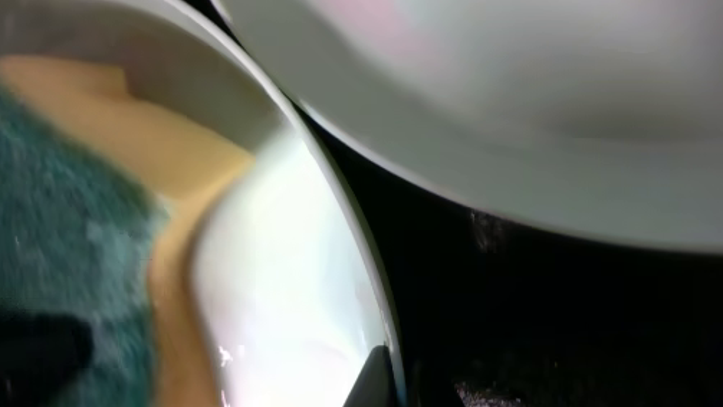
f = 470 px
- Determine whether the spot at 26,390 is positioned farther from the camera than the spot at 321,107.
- yep
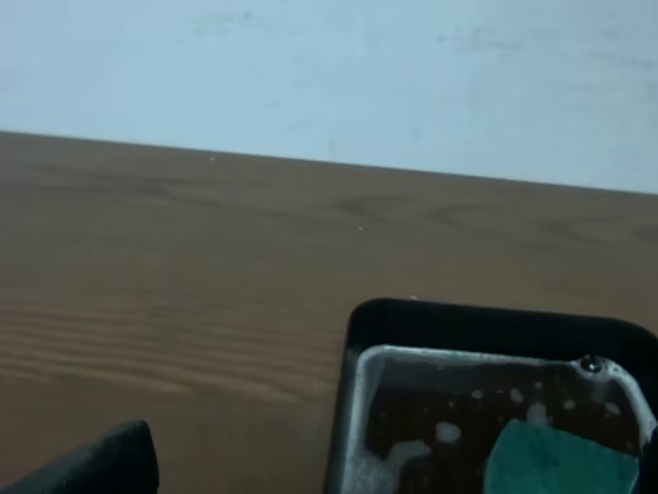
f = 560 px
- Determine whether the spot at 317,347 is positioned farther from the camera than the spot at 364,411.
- yep
